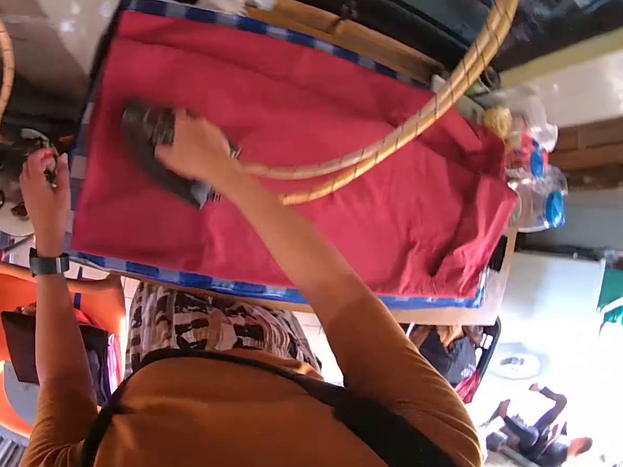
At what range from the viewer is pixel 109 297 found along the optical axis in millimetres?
739

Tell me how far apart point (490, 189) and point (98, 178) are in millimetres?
824

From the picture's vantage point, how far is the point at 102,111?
1.433 ft

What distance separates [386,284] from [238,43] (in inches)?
22.53

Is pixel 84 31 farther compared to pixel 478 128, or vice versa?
pixel 478 128

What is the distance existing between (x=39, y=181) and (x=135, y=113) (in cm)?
15.9

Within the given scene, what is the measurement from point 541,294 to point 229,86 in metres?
2.190

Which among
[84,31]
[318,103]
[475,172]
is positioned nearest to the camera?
[84,31]

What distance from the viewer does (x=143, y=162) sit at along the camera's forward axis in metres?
0.463

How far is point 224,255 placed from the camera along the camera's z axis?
0.567 metres

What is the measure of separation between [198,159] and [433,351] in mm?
883

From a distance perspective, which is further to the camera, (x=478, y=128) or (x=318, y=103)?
(x=478, y=128)

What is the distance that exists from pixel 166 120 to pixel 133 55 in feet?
0.628

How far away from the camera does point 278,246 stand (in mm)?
397

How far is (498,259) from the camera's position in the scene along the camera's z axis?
0.858m

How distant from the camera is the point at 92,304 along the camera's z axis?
70.7 centimetres

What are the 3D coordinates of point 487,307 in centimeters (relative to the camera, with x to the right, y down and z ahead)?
(55.1, 24.0, 90.1)

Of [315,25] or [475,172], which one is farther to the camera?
[475,172]

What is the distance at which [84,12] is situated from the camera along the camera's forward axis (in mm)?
304

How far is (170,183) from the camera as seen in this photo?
485mm

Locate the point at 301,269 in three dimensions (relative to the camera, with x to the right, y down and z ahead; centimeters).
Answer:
(-1.2, 4.3, 39.8)

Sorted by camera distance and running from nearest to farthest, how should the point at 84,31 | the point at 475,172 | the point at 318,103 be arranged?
the point at 84,31, the point at 318,103, the point at 475,172

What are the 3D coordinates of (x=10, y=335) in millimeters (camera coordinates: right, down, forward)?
(-731, 296, 541)
